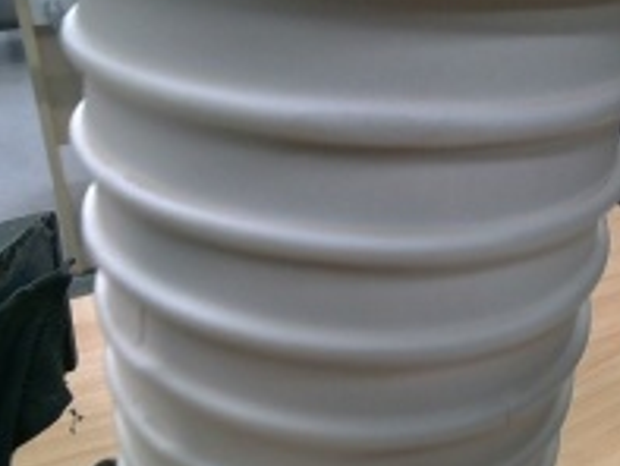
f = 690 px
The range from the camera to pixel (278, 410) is 76 millimeters.
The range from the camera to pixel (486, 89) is 60 millimeters.
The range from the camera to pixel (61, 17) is 1405 millimeters.
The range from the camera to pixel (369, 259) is 65 millimeters.
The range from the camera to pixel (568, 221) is 85 millimeters.
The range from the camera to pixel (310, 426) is 78 millimeters.
